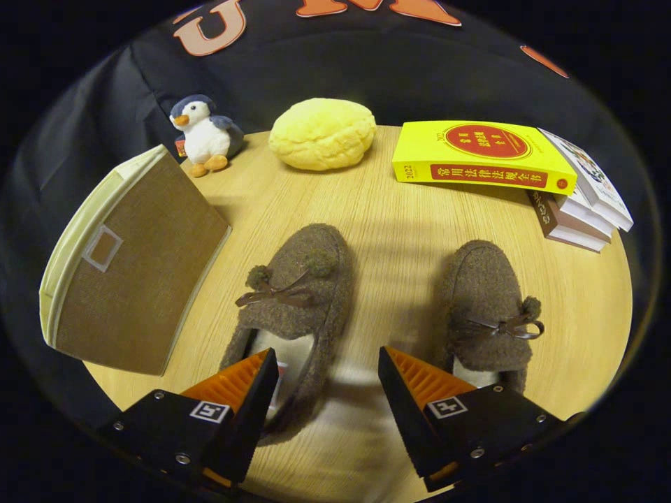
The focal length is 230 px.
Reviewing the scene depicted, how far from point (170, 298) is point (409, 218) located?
1.020 ft

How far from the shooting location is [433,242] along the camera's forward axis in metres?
0.247

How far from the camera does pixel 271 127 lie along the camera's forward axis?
625 millimetres

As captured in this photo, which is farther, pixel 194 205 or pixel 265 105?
pixel 265 105

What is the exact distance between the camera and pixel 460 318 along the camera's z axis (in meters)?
0.138

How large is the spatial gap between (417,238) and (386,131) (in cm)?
31.4

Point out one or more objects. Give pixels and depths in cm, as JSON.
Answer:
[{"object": "plush penguin", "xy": [205, 136], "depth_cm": 36.4}, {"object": "wooden table", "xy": [362, 209], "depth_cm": 29.6}, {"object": "brown fabric storage box", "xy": [135, 269], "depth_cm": 16.5}, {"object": "yellow round cushion", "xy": [323, 133], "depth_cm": 27.2}]

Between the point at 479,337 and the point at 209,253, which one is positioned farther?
the point at 209,253

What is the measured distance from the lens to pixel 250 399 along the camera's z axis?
0.076 m

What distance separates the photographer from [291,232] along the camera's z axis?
0.294m

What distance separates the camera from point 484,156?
9.08 inches

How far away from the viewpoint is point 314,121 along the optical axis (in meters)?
0.265

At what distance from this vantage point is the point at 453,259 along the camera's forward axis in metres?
0.179

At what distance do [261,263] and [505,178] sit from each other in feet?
1.116

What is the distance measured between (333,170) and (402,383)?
13.84 inches

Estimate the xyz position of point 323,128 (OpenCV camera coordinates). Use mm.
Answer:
(-15, -191, 269)

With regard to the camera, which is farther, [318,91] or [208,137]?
[318,91]

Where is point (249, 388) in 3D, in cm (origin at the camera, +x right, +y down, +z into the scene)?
(-4.1, 7.5, 8.6)
